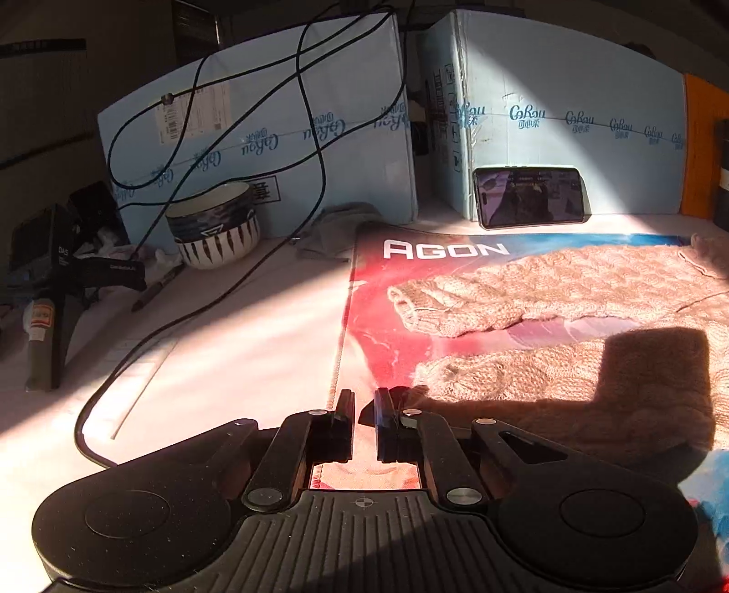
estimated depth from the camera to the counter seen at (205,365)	23 cm
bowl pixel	(214,233)
